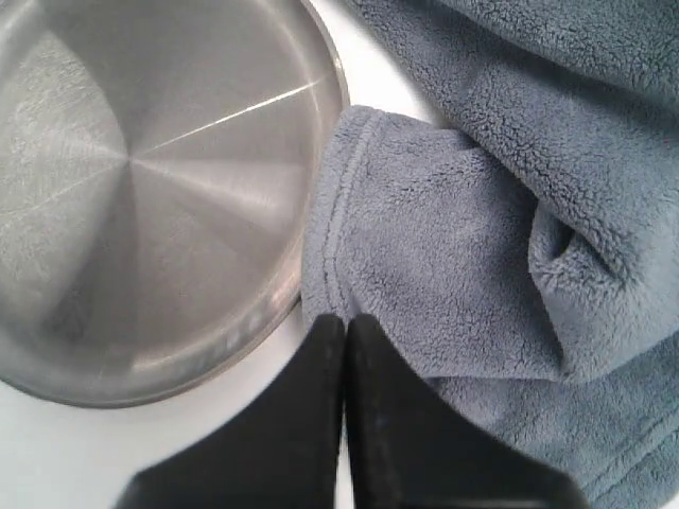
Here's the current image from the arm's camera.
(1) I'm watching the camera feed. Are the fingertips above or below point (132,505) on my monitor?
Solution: Above
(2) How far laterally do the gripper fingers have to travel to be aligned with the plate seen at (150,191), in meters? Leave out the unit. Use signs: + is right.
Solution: -0.102
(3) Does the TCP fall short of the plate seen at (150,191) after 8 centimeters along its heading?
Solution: Yes
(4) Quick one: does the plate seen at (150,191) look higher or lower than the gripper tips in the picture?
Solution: Higher
